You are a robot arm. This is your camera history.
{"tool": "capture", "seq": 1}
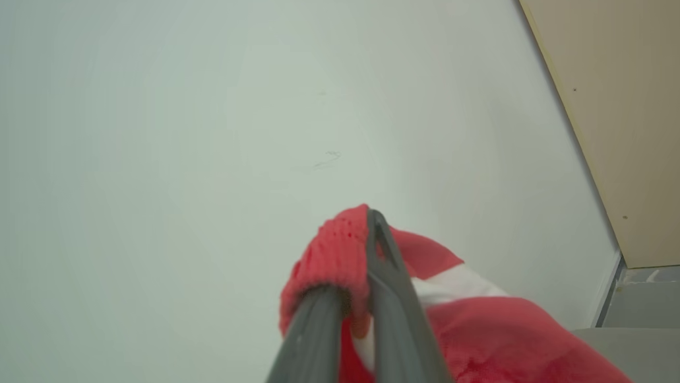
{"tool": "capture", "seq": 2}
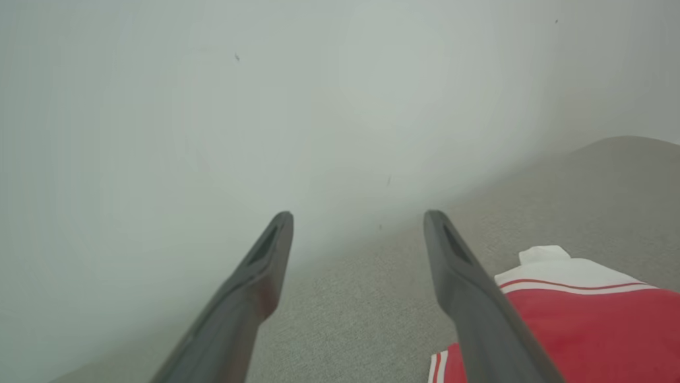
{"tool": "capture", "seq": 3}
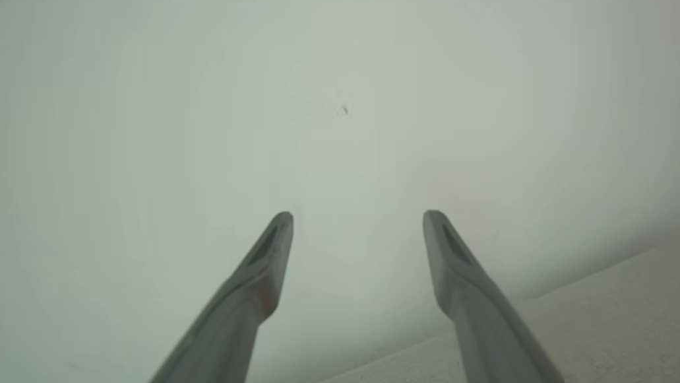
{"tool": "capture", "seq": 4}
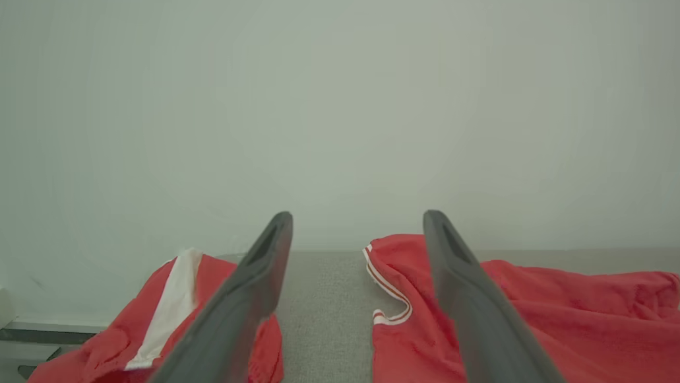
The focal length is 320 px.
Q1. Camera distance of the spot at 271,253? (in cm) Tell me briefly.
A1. The spot at 271,253 sits about 9.1cm away.

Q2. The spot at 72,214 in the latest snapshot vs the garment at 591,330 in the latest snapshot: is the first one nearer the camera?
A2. No.

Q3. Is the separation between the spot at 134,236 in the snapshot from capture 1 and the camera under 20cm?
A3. No.

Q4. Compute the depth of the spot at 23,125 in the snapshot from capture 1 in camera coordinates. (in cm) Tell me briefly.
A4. Roughly 33.4cm.

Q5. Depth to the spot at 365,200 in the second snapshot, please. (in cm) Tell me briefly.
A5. 57.5cm or so.

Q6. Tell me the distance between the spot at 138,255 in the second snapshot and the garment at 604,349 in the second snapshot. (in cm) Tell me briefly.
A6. Close to 53.3cm.

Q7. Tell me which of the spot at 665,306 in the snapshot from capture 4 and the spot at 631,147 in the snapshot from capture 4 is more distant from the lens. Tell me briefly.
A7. The more distant is the spot at 631,147 in the snapshot from capture 4.

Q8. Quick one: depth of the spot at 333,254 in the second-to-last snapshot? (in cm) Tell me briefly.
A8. Looks like 42.6cm.

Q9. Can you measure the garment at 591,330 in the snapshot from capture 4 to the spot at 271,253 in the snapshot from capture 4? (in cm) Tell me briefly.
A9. My estimate is 31.3cm.

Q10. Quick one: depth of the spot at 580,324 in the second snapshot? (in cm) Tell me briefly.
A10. That's 21.5cm.

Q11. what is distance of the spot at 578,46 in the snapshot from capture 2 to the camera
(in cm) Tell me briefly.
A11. Close to 63.7cm.

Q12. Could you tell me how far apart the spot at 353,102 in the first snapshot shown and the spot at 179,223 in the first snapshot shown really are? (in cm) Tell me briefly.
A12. Roughly 33.5cm in a straight line.

